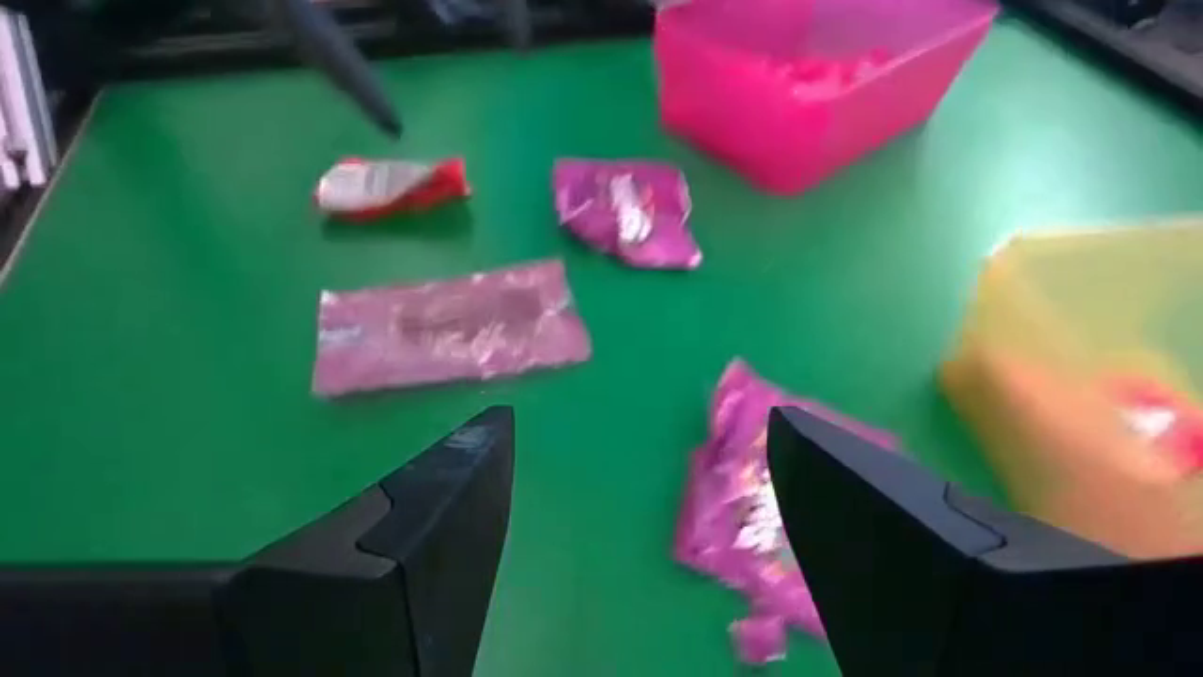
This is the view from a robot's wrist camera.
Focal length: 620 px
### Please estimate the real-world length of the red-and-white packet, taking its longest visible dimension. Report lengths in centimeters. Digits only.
8

